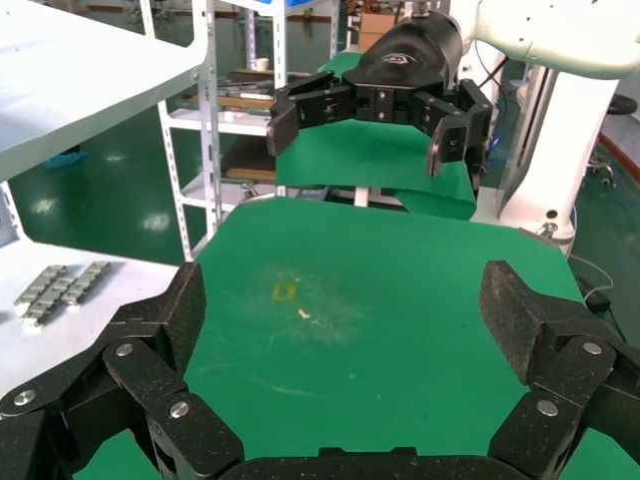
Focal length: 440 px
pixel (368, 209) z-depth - 90.7 cm
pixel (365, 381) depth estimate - 55.7 cm
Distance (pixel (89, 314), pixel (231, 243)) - 27.5 cm
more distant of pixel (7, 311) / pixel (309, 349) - Pixel (7, 311)
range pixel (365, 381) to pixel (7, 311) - 60.5 cm
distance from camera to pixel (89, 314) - 74.4 cm
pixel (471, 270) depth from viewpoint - 76.4 cm
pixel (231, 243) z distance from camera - 77.7 cm
